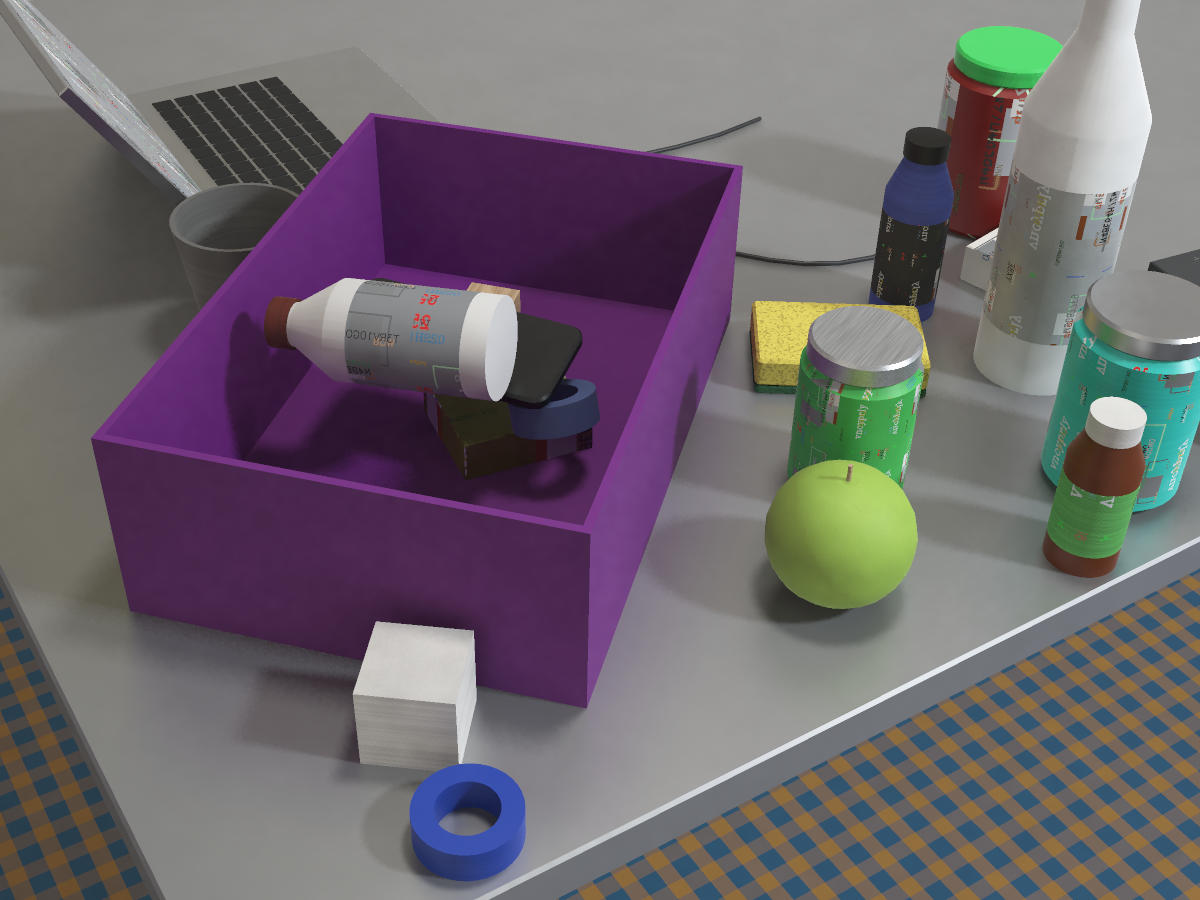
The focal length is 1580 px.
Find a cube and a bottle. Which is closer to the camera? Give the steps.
Cube: pixel (415, 696), depth ~ 75.4 cm
Bottle: pixel (914, 224), depth ~ 105.7 cm
Comparison: 75.4 < 105.7
Answer: cube
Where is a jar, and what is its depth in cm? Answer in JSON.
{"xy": [1138, 365], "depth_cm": 88.2}
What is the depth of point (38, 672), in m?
2.045
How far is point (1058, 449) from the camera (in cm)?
94.9
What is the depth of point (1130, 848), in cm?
185.8
